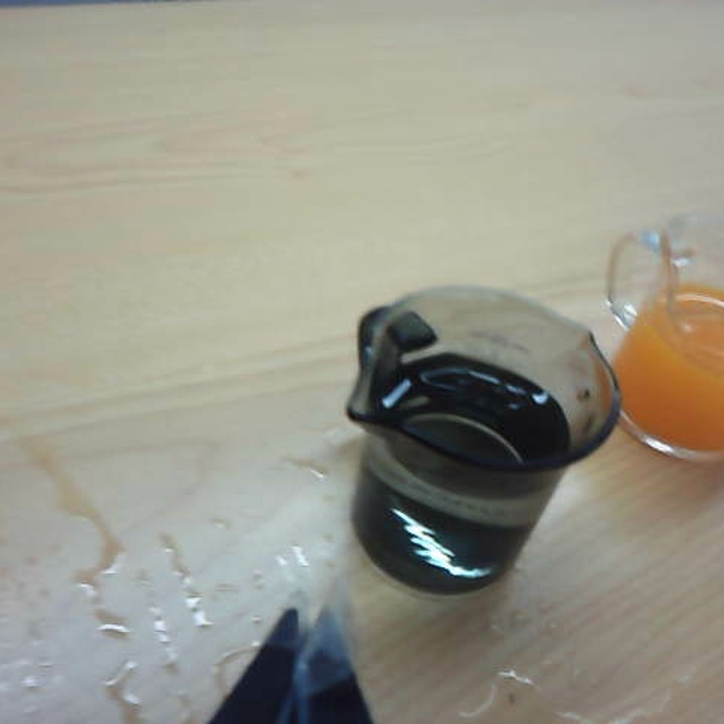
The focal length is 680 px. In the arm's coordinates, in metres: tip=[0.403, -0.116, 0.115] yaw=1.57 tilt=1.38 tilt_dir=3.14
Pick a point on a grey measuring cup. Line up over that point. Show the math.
Grey measuring cup: pixel (477, 438)
Going straight down, the gripper lands: below the image
Offset right in the image ≈ 0.040 m
Offset up in the image ≈ 0.085 m
Image right, in the arm's axes = (cos(yaw), sin(yaw)) = (cos(1.57), sin(1.57)) = (0.001, 1.000)
Image up, in the arm's axes = (-sin(yaw), cos(yaw)) = (-1.000, 0.001)
Move = offset right · image right + offset up · image up = 0.040 · (0.001, 1.000) + 0.085 · (-1.000, 0.001) = (-0.085, 0.040) m
New position = tip + move = (0.403, -0.116) + (-0.085, 0.040) = (0.318, -0.076) m
Length of the move = √((-0.085)² + 0.040²) = 0.094 m
Already lined up (within 0.02 m)? 0.094 ≥ 0.02, so no
